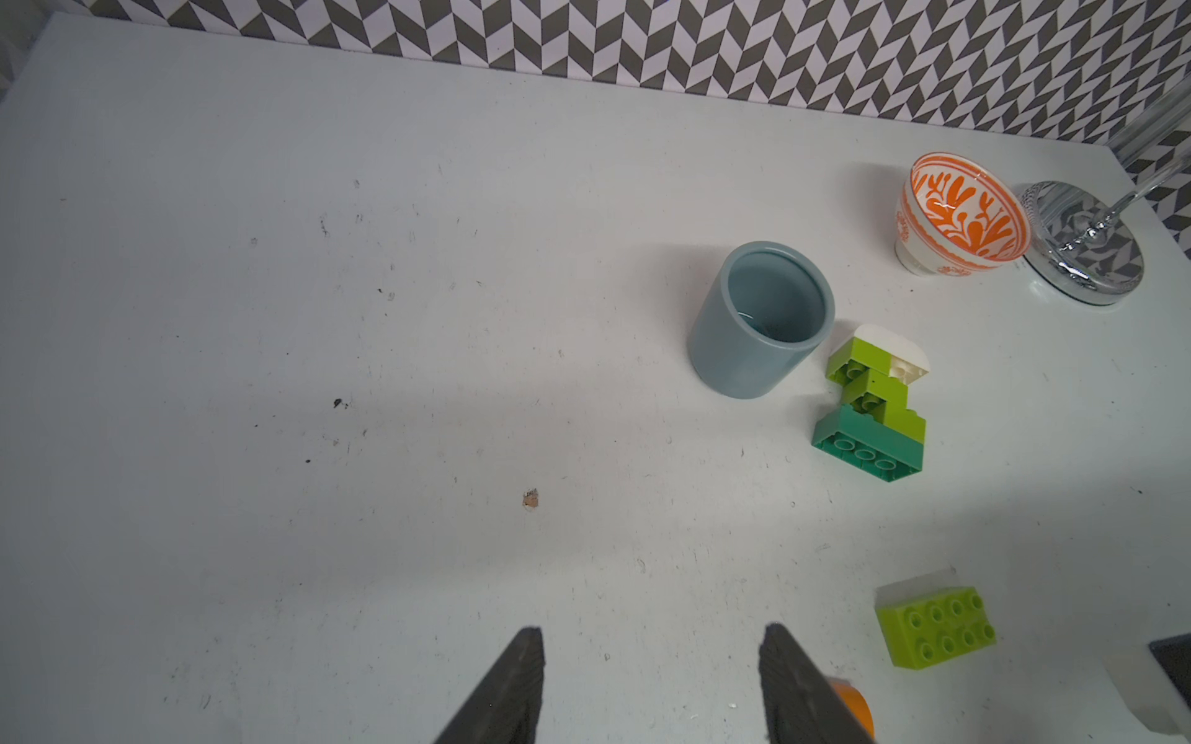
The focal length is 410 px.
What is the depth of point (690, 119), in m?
0.432
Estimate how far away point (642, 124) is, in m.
0.414
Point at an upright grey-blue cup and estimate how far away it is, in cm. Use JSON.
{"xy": [729, 361], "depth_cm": 27.3}
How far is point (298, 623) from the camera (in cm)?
21.0
